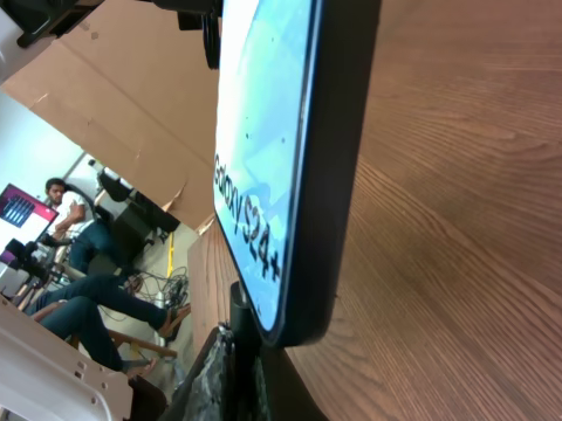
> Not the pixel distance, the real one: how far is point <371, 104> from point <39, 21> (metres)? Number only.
0.600
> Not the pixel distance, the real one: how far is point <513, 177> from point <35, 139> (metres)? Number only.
3.875
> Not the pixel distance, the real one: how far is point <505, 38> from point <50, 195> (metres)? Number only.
3.706
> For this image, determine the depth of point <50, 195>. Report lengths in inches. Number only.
131.9
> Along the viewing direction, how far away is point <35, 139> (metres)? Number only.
3.319
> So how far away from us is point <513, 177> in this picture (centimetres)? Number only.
41.6
